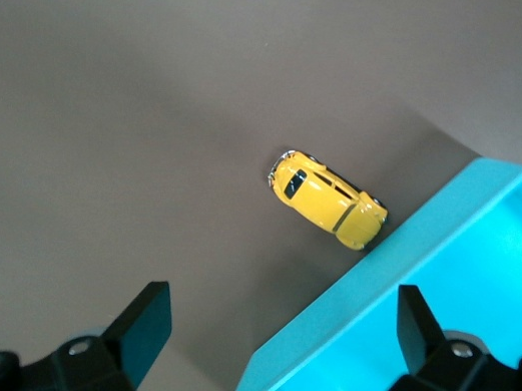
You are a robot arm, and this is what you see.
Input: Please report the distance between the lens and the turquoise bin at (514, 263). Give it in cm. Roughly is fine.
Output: It's roughly 36 cm from the lens.
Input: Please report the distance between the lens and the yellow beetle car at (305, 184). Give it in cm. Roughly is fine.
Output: It's roughly 33 cm from the lens.
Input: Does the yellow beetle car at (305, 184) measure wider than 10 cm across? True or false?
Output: False
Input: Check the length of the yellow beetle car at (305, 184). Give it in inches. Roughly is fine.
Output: Somewhere around 4 in.
